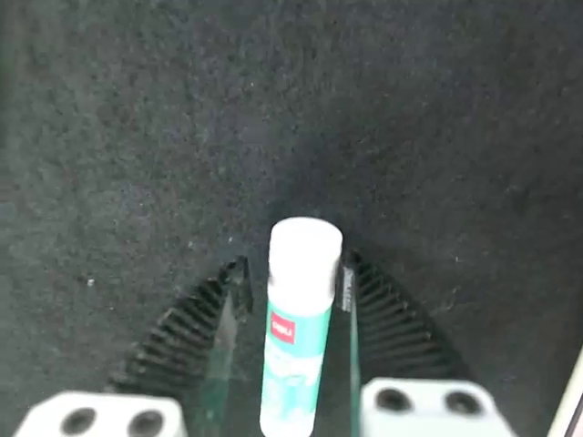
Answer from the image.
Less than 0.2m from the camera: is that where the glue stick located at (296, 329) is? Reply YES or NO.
YES
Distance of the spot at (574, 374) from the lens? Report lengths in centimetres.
14.8cm
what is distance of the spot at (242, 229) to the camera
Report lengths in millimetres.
124mm
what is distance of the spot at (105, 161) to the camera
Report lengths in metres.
0.115m
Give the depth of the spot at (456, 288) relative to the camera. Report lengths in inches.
5.2in
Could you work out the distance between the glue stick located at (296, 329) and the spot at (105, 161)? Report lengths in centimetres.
7.1cm
